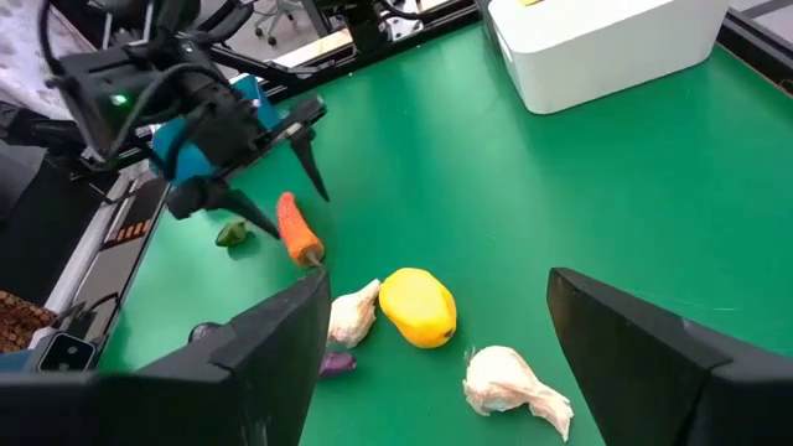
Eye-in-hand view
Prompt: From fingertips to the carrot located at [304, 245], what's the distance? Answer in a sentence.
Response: That's about 30.5 centimeters.

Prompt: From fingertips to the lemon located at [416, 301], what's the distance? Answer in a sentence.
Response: That's about 19.0 centimeters.

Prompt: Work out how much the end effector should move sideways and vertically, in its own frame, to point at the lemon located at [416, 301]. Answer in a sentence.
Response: Aligning the claw with the lemon located at [416, 301] in the end effector's frame takes 0.5 centimeters to the right and 10.3 centimeters down.

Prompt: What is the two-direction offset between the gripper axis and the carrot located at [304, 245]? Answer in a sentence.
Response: It's 10.1 centimeters to the left and 10.7 centimeters down.

